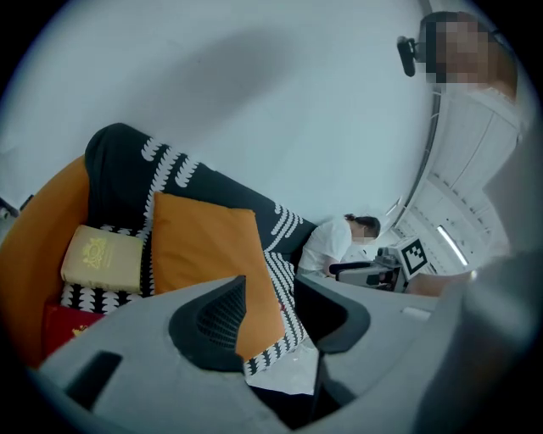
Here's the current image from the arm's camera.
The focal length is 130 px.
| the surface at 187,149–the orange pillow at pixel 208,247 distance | 33 centimeters |
